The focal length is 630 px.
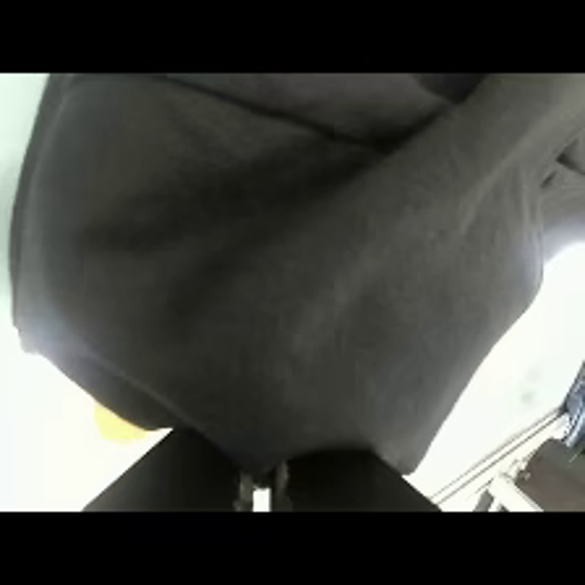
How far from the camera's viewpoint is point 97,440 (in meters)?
0.197

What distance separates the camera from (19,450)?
0.580 ft

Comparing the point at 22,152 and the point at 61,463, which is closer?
the point at 22,152

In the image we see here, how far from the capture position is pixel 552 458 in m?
0.658

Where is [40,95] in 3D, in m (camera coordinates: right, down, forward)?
(-0.050, -0.045, 0.136)

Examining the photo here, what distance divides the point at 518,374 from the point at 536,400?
0.357 feet

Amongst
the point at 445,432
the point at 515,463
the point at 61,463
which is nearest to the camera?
the point at 61,463

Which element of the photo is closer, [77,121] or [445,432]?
[77,121]

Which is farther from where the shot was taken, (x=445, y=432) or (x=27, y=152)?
(x=445, y=432)

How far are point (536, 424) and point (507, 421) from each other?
0.110 metres

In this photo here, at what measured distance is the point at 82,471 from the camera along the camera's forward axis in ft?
0.651

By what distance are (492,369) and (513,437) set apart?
0.179 meters

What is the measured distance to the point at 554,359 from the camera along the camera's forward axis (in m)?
0.581

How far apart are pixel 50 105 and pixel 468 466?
490 millimetres

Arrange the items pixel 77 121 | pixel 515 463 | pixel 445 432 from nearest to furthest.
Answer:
pixel 77 121, pixel 445 432, pixel 515 463

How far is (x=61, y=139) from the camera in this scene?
136 mm

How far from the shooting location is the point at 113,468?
0.208 metres

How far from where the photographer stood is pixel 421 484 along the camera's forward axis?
0.464 metres

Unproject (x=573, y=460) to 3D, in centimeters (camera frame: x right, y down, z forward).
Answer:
(31.2, 16.4, 65.0)

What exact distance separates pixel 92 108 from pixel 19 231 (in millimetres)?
34

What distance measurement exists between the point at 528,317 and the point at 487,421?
0.338 feet

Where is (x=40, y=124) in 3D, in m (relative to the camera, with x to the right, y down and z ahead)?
(-0.051, -0.039, 0.138)

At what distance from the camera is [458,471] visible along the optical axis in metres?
0.522
